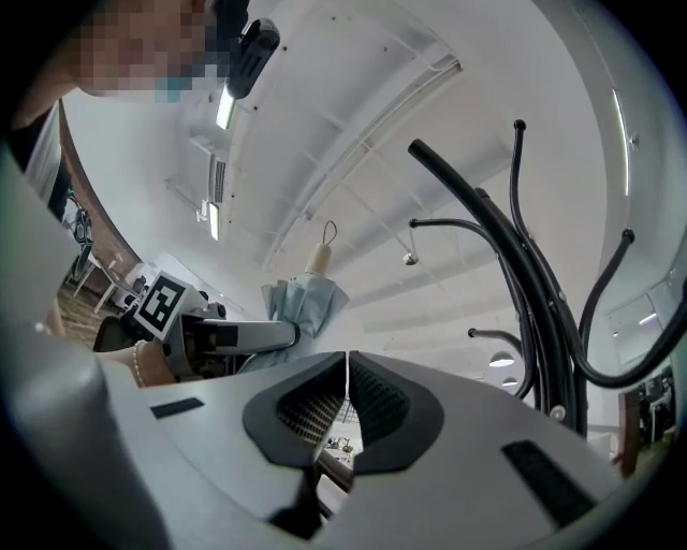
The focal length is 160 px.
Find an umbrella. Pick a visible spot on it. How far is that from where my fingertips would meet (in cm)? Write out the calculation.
Where the fingertips would meet: pixel (336, 350), depth ≈ 10.7 cm
Umbrella: pixel (308, 301), depth ≈ 16.8 cm
Ahead = object depth − fingertip depth = 16.8 − 10.7 = 6.1 cm
Right of the fingertips ≈ -3.3 cm
Down from the fingertips ≈ -2.4 cm
Total distance = √(ahead² + right² + down²) = √(6.1² + (-3.3)² + (-2.4)²) = 7.3 cm
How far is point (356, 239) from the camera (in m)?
2.969
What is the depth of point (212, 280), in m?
3.667
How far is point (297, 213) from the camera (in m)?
2.645
